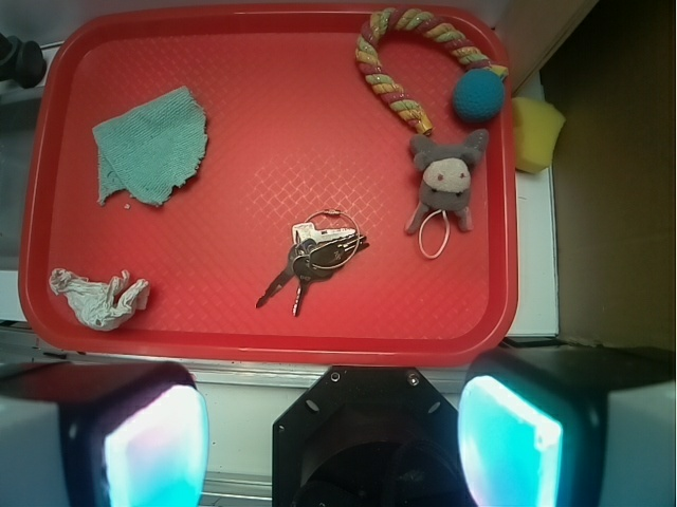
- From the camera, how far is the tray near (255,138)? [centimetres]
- 30.0 cm
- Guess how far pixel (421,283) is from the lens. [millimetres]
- 285 mm
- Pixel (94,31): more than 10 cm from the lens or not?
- yes
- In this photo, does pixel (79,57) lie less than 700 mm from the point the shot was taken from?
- yes
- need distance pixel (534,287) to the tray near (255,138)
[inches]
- 10.6 in
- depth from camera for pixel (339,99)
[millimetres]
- 301 mm
